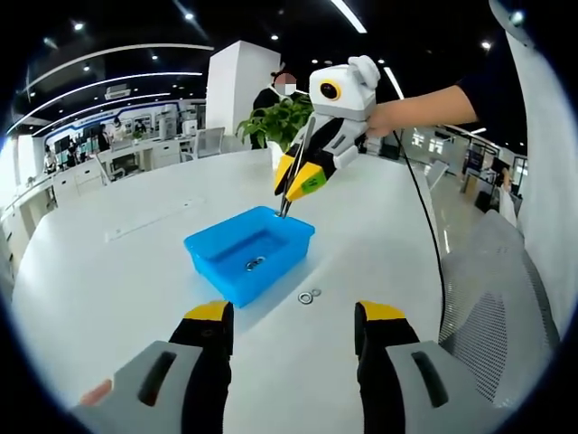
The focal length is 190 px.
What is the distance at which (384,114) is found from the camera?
229 mm

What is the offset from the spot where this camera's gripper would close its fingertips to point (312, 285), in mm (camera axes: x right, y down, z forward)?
(24, 37, 143)

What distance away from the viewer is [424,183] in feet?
3.034

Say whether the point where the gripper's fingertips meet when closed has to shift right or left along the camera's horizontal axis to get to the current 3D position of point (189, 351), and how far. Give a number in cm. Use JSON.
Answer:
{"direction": "left", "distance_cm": 4.1}

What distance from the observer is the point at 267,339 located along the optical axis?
179mm

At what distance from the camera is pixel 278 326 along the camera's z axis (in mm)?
195

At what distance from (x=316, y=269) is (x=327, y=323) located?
0.320 feet

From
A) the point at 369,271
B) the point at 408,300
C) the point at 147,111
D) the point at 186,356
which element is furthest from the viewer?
the point at 147,111

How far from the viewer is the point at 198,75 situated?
3735 millimetres

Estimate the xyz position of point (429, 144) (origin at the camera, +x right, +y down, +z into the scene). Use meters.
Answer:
(3.972, -2.146, 4.208)

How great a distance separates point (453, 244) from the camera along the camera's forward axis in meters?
1.864

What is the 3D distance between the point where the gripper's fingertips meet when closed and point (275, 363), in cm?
9.9

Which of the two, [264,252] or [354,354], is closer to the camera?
[354,354]

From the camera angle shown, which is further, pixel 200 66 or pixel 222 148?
pixel 200 66

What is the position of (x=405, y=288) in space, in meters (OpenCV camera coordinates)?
(0.178, 0.112, 0.250)

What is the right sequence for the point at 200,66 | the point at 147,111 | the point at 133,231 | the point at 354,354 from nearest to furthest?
the point at 354,354 < the point at 133,231 < the point at 200,66 < the point at 147,111

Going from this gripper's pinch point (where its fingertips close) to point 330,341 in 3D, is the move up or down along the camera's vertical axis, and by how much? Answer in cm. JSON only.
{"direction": "down", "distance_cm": 8.0}

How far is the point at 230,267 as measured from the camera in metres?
0.273

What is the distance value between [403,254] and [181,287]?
394 millimetres

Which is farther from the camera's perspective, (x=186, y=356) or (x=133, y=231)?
(x=133, y=231)

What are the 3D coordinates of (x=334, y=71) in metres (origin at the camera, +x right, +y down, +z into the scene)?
(0.046, -0.162, 0.163)

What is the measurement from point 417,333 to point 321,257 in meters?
0.200

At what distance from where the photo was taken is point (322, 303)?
9.08 inches

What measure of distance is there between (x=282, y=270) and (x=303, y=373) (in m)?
0.148

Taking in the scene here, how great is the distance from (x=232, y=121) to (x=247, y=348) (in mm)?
3326

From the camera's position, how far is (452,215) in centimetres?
271.0

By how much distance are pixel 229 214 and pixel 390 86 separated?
5315 mm
